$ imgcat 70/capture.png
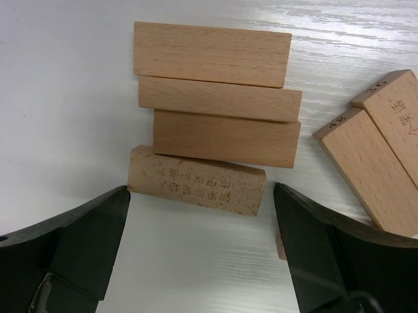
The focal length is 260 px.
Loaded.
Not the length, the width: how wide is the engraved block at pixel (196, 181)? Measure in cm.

2.6 centimeters.

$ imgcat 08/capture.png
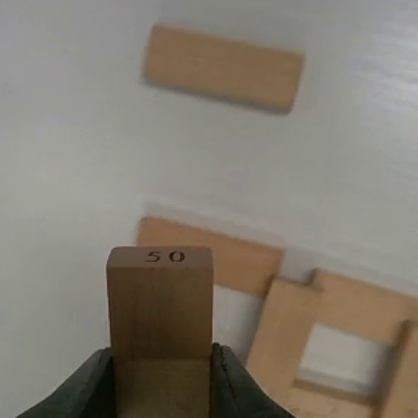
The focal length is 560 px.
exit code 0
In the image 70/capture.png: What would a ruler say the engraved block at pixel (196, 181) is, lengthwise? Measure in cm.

7.5 centimeters.

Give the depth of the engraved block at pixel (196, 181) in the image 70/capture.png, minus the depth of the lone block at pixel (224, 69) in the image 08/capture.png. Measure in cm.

-12.0 centimeters.

